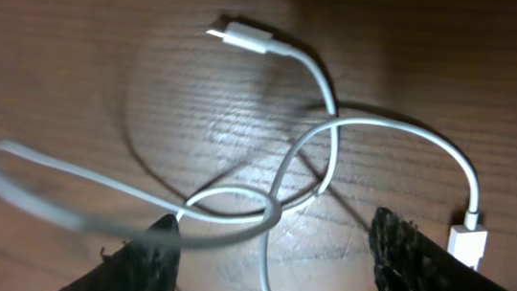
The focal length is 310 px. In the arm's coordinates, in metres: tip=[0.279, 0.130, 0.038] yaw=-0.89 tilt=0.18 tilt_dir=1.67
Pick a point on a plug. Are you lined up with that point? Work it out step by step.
Plug: pixel (467, 239)
Where the gripper would land: (285, 172)
Error right in the picture ≈ 0.082 m
Error up in the picture ≈ -0.026 m
Picture right, in the arm's axes = (cos(yaw), sin(yaw)) = (cos(-0.89), sin(-0.89)) = (0.629, -0.777)
Picture up, in the arm's axes = (-sin(yaw), cos(yaw)) = (0.777, 0.629)
Move = error right · picture right + error up · picture up = 0.082 · (0.629, -0.777) + (-0.026) · (0.777, 0.629) = (0.031, -0.080) m
Goal = tip + move = (0.279, 0.130) + (0.031, -0.080) = (0.310, 0.050) m
Length of the move = √(0.031² + (-0.080)²) = 0.086 m
Lined up (within 0.02 m)? 0.086 ≥ 0.02, so no
